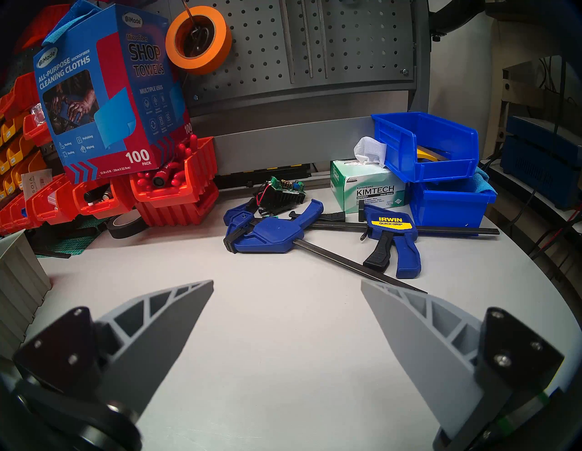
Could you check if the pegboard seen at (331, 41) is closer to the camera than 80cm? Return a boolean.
True
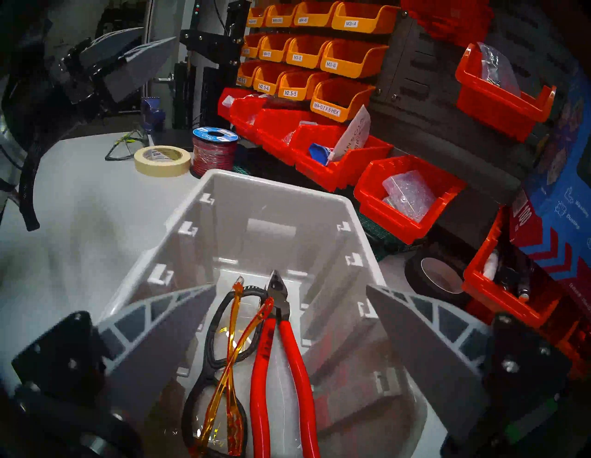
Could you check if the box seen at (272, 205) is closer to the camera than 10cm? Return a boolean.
False
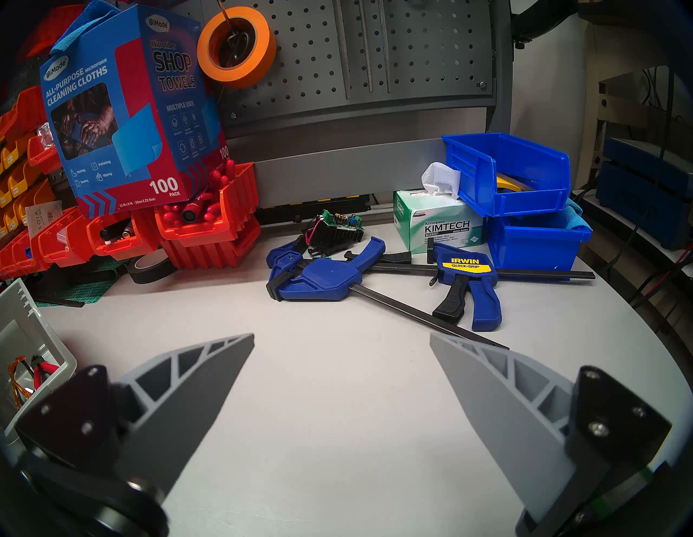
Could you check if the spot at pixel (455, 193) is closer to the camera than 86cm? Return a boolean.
True
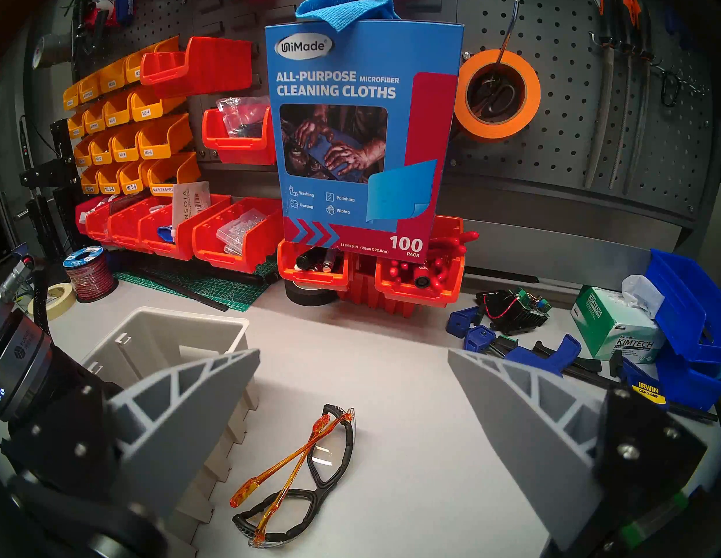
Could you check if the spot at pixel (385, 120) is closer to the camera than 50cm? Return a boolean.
True
